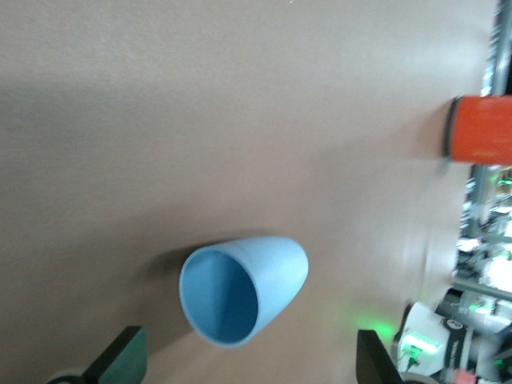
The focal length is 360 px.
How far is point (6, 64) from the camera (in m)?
0.17
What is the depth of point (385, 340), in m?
0.84
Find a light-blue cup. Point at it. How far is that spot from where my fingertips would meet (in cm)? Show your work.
Where the fingertips would meet: pixel (251, 349), depth ~ 16.4 cm
Light-blue cup: pixel (237, 284), depth ~ 33.4 cm
Ahead = object depth - fingertip depth = 33.4 - 16.4 = 17.0 cm
Right of the fingertips ~ -2.4 cm
Down from the fingertips ~ 0.3 cm
Distance = sqrt(ahead**2 + right**2 + down**2) = sqrt(17.0**2 + (-2.4)**2 + 0.3**2) = 17.2 cm
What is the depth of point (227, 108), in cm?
29.8
